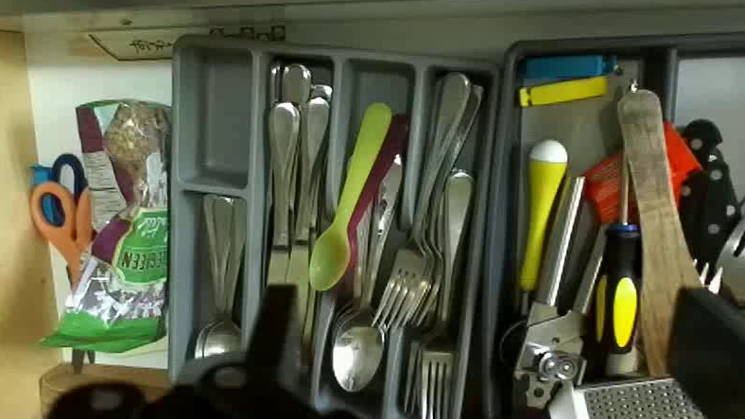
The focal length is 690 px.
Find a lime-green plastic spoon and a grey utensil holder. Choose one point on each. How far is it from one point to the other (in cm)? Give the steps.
Lime-green plastic spoon: at (330, 253), depth ≈ 56.8 cm
Grey utensil holder: at (220, 65), depth ≈ 56.6 cm
Difference in the image plane ≈ 17.7 cm
Depth difference = 56.8 - 56.6 = 0.2 cm
Total distance = sqrt(difference in the image plane^2 + depth difference^2) = sqrt(17.7^2 + 0.2^2) = 17.7 cm
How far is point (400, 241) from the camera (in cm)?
56.6
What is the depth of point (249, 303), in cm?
58.8
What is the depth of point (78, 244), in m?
0.63
